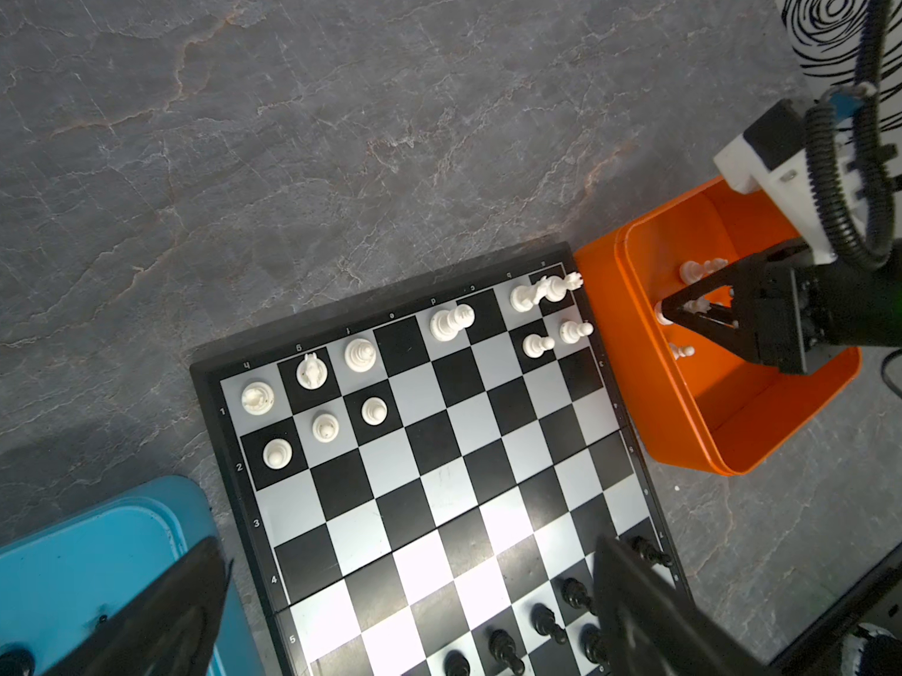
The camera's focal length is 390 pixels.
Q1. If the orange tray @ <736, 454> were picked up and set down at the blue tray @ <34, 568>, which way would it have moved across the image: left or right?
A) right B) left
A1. B) left

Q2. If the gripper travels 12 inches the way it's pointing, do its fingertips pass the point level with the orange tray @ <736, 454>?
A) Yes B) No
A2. A) Yes

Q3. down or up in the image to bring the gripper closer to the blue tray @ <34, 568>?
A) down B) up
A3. A) down

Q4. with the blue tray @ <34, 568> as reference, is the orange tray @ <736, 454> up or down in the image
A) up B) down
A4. A) up

